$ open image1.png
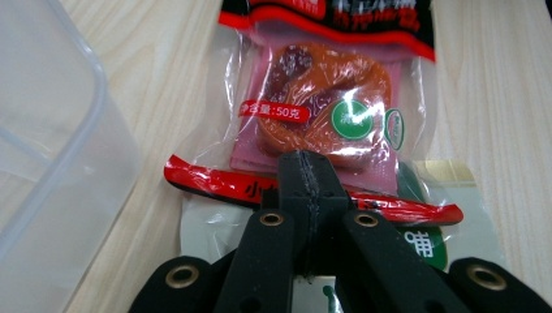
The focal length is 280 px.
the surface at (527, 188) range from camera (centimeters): 13
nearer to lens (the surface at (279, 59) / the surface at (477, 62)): surface at (279, 59)
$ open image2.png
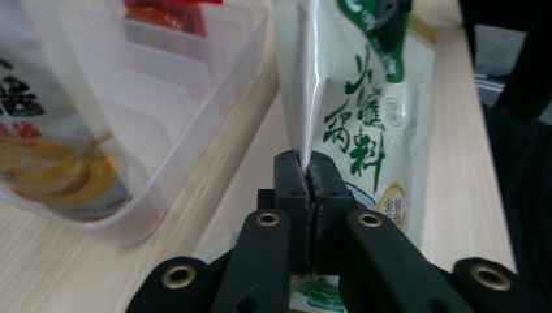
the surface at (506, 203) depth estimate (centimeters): 25
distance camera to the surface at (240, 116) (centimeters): 24
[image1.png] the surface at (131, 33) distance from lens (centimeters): 16
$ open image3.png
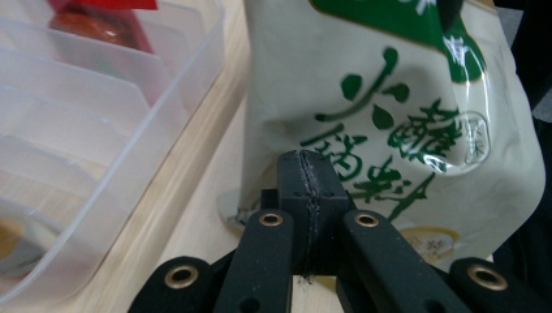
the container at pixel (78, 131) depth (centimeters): 20
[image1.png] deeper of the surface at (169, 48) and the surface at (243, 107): surface at (169, 48)
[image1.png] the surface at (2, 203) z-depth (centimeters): 12
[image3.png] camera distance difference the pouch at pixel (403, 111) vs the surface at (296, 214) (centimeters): 4
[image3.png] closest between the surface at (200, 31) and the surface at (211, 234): surface at (211, 234)
